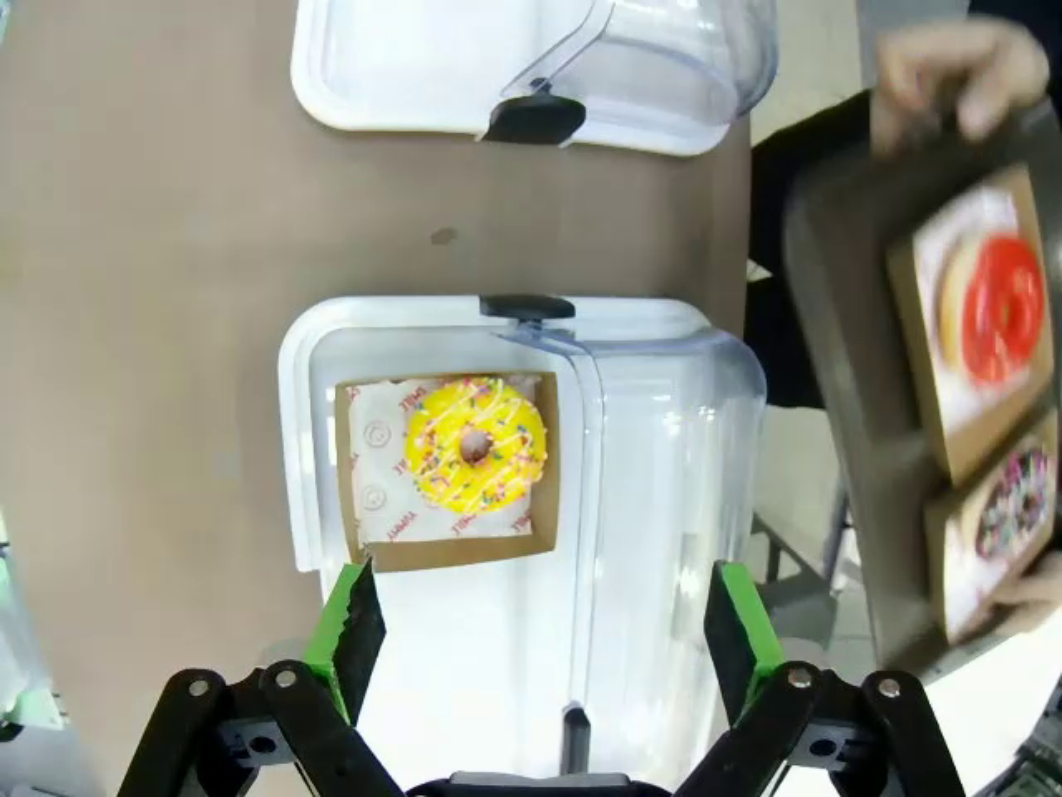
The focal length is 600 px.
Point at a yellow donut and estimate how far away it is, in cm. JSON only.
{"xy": [477, 435], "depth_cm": 38.9}
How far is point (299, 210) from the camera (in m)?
0.352
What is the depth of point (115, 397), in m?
0.341
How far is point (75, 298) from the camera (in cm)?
31.9
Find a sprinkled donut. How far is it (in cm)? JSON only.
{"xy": [1019, 498], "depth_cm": 28.9}
